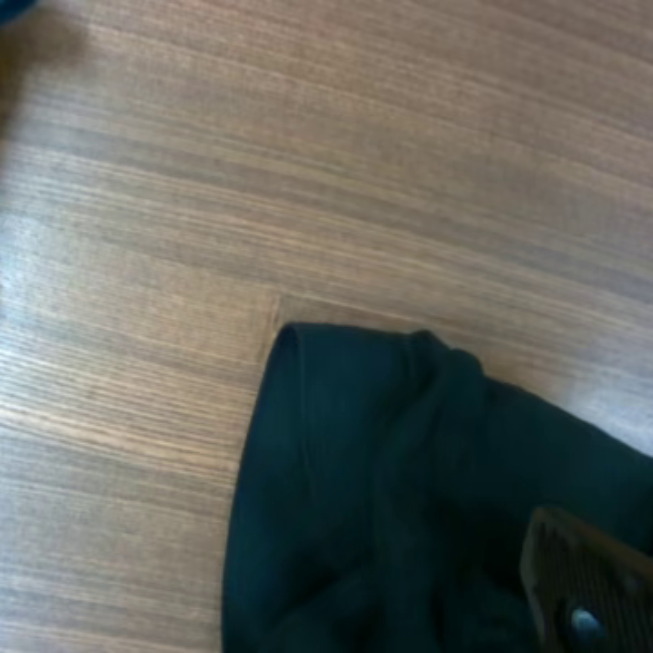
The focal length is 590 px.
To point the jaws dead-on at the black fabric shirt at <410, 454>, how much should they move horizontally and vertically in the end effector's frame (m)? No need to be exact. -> Right: 0.09 m and down: 0.12 m
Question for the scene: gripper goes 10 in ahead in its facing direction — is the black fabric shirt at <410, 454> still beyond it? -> Nope
